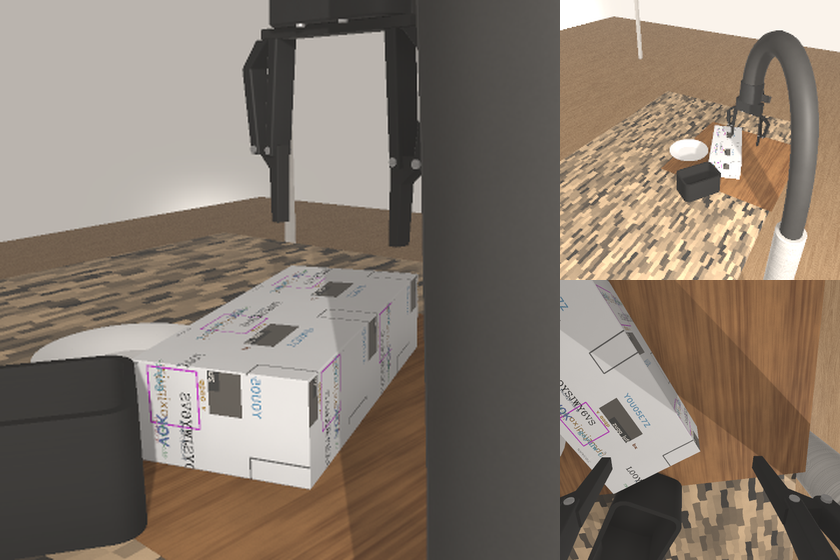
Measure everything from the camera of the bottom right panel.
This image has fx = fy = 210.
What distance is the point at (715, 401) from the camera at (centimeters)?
27 cm
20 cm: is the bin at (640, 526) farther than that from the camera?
Yes
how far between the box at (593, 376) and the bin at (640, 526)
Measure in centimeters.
26 cm
